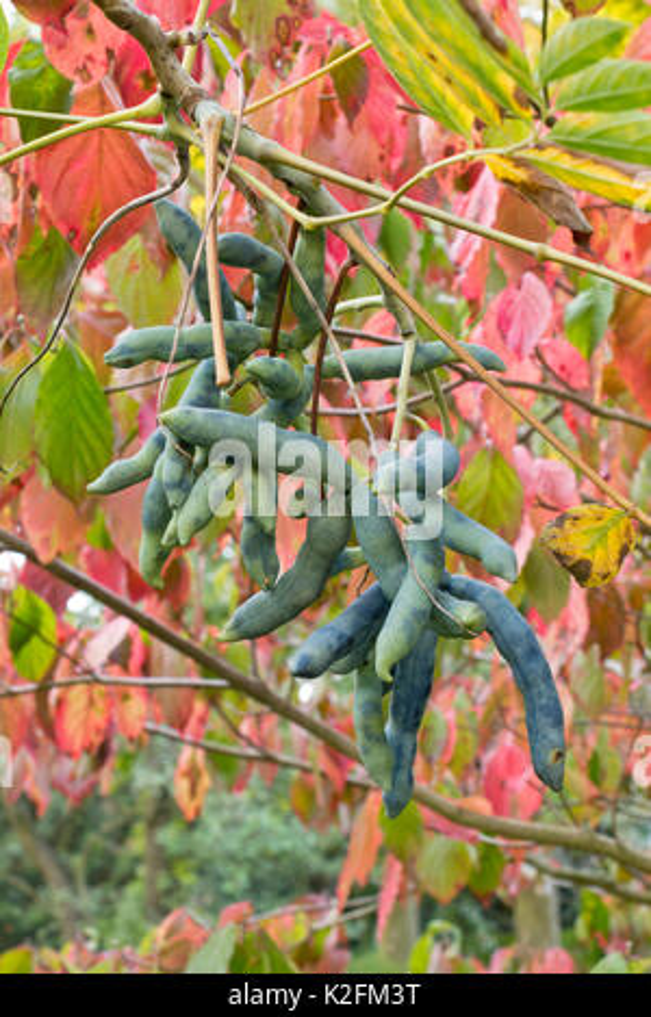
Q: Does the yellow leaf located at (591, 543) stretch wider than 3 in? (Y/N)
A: N
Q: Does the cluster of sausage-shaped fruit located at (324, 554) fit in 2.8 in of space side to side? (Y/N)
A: N
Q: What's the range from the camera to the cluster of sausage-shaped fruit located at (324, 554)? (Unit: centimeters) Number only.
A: 66.9
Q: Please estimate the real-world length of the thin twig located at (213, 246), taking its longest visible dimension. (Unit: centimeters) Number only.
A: 10.9
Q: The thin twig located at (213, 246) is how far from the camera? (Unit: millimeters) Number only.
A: 662
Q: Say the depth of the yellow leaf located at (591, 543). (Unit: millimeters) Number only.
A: 744
